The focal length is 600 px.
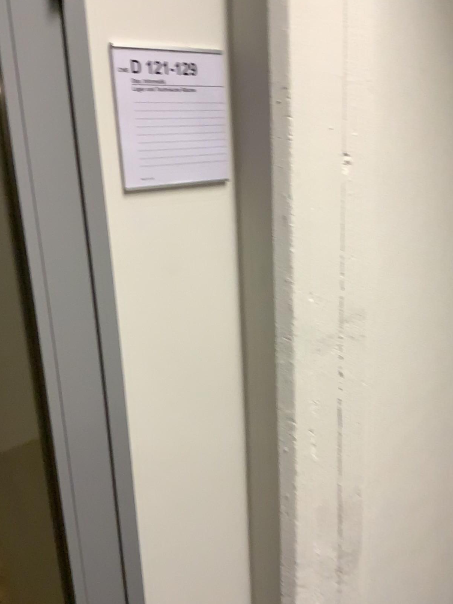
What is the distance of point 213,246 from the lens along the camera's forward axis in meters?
1.11

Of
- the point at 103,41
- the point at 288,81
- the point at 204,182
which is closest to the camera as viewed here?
the point at 103,41

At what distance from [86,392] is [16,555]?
1044mm

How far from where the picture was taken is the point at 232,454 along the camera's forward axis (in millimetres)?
1243

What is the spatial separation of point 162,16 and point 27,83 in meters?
0.26

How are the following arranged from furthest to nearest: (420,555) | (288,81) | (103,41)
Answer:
(420,555) > (288,81) > (103,41)

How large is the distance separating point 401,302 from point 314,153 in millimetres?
476

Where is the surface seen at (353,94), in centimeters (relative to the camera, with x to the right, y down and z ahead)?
(24, -38, 110)

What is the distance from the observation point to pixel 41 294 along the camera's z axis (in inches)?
35.3

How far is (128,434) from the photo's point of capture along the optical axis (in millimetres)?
1050

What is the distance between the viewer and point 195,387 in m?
1.14

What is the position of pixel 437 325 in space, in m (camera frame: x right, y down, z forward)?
(0.54, 0.06, 1.50)

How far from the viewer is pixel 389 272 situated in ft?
4.31

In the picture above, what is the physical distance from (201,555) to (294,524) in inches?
8.0

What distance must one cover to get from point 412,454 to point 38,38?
1.28 meters

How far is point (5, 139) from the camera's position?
0.88 metres

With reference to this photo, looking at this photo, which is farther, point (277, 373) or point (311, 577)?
point (311, 577)

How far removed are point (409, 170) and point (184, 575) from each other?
3.21 ft

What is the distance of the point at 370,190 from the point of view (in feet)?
3.96

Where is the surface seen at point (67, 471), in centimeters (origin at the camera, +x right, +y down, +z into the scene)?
(-26, 28, 99)

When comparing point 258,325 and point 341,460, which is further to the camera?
point 341,460

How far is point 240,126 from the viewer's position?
105cm
